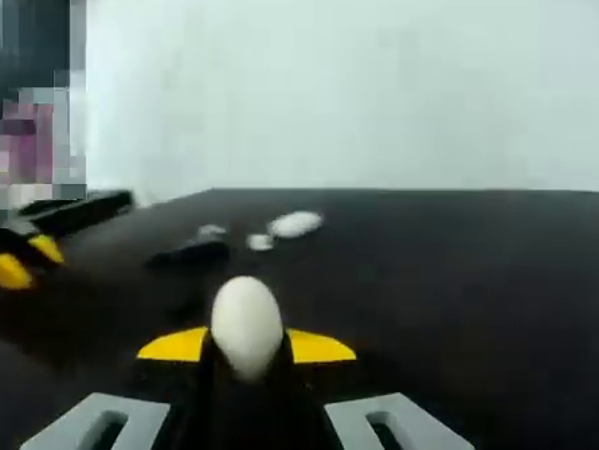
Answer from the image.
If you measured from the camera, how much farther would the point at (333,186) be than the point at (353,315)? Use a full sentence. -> The point at (333,186) sits deeper in the scene than the point at (353,315), by 43.3 cm.
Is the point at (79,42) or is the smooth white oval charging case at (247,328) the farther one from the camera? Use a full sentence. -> When the point at (79,42) and the smooth white oval charging case at (247,328) are compared by camera distance, the farther is the point at (79,42).
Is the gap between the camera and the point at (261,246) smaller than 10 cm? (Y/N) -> N
